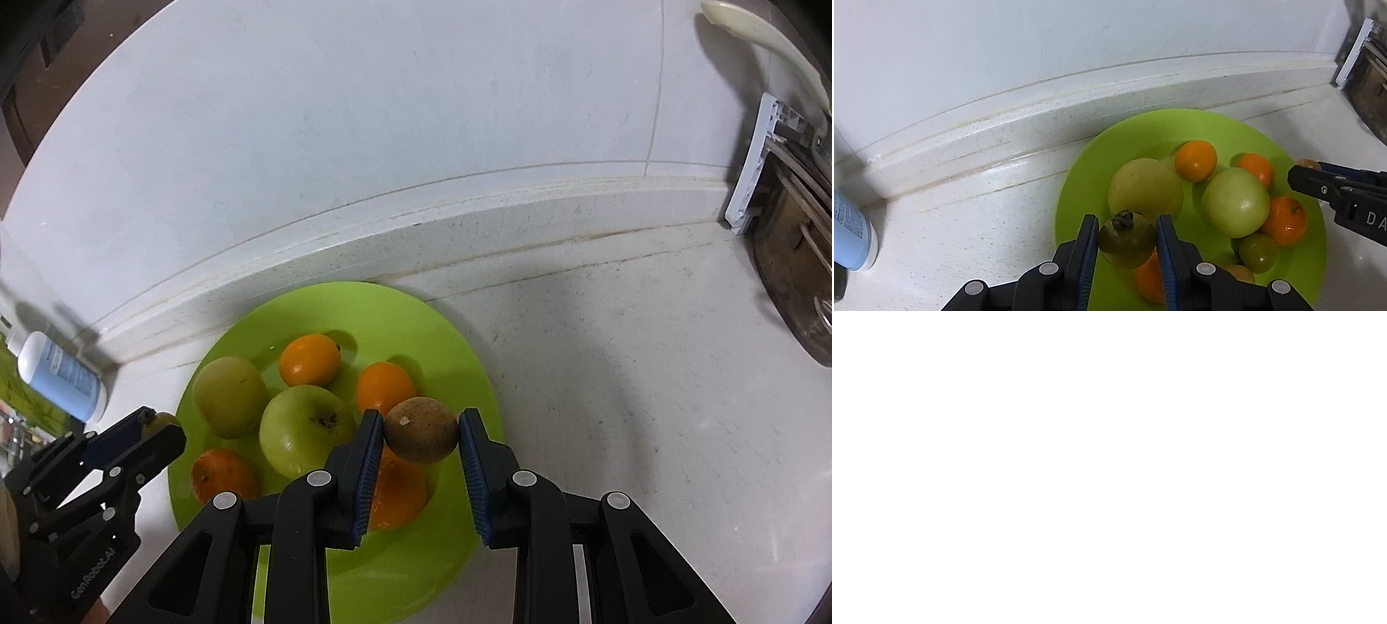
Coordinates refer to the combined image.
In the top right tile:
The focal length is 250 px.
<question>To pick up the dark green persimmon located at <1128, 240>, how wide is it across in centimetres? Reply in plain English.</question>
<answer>Roughly 3 cm.</answer>
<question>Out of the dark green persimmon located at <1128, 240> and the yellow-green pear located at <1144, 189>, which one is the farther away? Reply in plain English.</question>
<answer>The yellow-green pear, by depth.</answer>
